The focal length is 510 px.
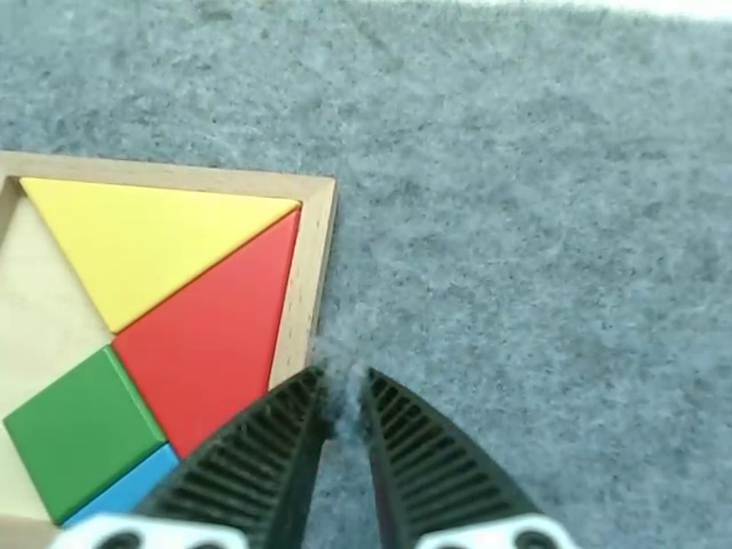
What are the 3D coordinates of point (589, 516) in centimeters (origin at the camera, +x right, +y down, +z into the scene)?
(5.7, 6.6, 14.1)

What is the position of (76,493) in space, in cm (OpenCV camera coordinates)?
(-8.2, 5.9, 13.9)

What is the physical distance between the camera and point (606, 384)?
5.99 inches

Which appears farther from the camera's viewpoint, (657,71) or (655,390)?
(657,71)

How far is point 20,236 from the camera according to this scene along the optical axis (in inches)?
6.84

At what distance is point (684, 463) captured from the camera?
0.472 ft

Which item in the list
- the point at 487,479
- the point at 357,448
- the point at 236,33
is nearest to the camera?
the point at 487,479

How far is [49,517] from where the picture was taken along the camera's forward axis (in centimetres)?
14.5

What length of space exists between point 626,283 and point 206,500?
0.444 ft

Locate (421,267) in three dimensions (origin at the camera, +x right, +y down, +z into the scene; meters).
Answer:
(0.014, -0.003, 0.166)

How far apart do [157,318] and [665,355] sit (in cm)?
15.1

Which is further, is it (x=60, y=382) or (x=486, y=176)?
(x=486, y=176)

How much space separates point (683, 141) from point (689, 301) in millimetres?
58

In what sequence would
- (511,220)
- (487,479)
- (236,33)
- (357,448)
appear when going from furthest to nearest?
(236,33) > (511,220) > (357,448) > (487,479)

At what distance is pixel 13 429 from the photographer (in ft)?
0.476

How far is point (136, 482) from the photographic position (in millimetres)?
140

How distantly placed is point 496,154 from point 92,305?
0.466 ft

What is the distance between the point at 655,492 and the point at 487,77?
0.145 metres

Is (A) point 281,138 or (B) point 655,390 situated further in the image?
(A) point 281,138

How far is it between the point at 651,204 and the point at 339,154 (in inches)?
4.16

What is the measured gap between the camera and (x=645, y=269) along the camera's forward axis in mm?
163

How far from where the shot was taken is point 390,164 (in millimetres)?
179

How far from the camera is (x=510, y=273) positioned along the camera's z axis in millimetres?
164
